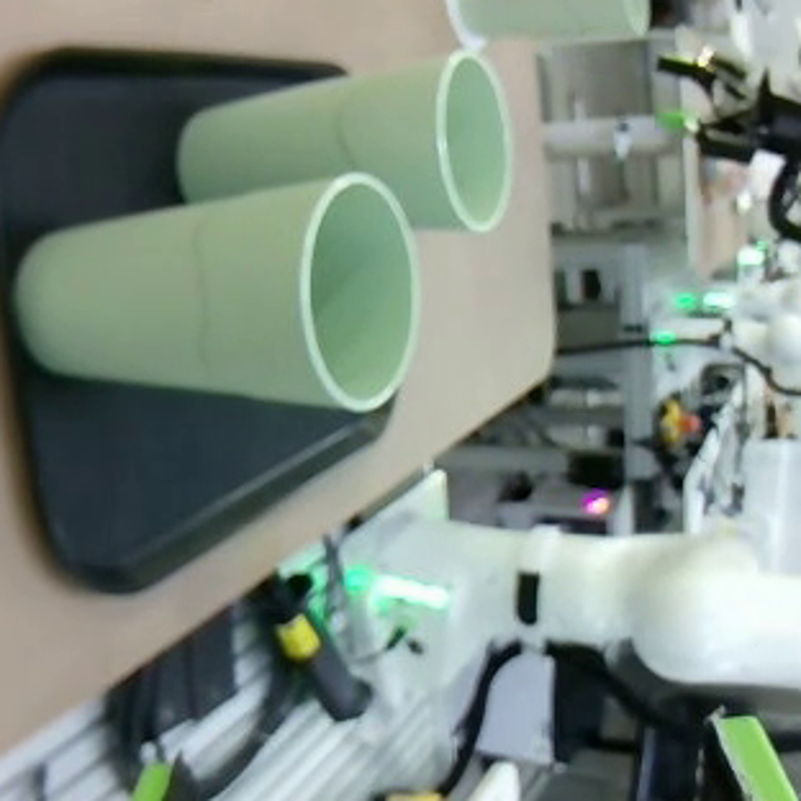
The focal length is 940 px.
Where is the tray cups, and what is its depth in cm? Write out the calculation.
Location: (219, 293)
Opposite edges: (216, 201), (216, 391)
Span in pixels = 391 − 201 = 190 px
Real span ≈ 7.1 cm
Depth = focal length × real span / span in pixels = 940 × 7.1 / 190 = 35.1 cm
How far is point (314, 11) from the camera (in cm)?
58.3
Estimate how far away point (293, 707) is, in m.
0.860
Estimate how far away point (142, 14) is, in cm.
44.2
